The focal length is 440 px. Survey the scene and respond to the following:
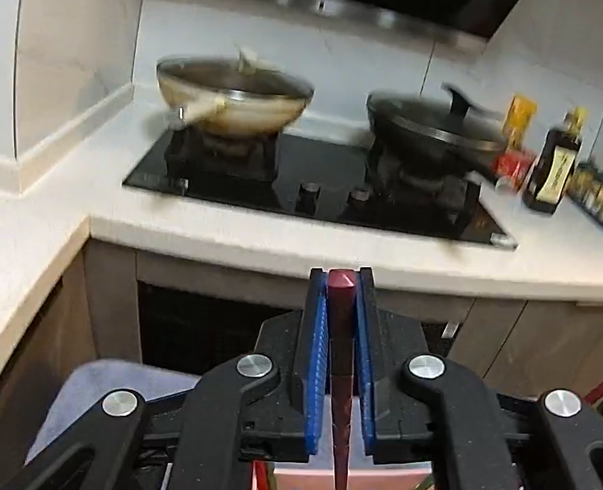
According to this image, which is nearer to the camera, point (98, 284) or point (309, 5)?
point (98, 284)

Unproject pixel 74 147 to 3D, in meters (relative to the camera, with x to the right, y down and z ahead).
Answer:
(-0.466, -0.178, 0.795)

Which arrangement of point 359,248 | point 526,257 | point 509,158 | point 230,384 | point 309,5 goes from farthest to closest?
point 509,158
point 309,5
point 526,257
point 359,248
point 230,384

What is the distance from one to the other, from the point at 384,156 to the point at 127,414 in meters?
0.968

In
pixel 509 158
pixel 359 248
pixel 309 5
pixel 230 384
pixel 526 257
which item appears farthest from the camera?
pixel 509 158

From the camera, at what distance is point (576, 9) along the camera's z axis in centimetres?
97.2

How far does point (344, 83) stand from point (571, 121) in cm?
60.5

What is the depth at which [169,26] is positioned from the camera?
1.013 metres

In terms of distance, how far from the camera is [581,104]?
44.62 inches

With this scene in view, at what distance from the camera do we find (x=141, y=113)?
1.032 meters

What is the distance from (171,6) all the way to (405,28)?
0.613 metres

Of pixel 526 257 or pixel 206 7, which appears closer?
pixel 526 257

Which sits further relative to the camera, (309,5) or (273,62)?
(273,62)

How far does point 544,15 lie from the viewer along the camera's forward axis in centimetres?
99.0

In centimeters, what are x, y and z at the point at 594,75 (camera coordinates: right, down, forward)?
(91.9, -50.0, 108.0)

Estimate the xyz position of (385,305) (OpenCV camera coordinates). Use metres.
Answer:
(0.142, 0.106, 0.747)

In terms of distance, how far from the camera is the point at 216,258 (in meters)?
0.673

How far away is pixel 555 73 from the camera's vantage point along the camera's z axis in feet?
3.552

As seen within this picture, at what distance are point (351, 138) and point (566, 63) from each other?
0.710 m

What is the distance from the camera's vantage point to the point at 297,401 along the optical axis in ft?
0.265

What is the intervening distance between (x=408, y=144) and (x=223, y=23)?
0.588 m

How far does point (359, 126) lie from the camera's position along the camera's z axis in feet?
3.775

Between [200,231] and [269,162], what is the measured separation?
0.969 ft
